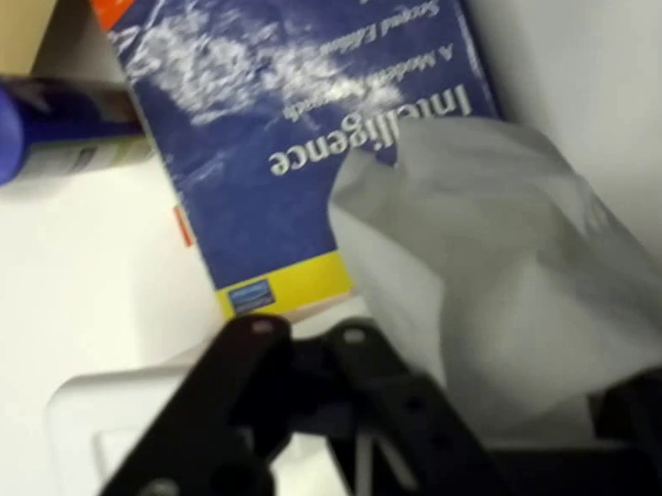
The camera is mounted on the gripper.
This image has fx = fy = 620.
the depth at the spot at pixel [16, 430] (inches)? 17.7in.
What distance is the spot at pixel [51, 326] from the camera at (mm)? 425mm.
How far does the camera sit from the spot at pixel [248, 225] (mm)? 334mm.
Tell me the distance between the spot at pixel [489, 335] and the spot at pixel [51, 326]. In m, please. 0.374m.
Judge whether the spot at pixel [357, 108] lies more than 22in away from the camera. No.
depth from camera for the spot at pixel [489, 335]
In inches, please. 4.9in.
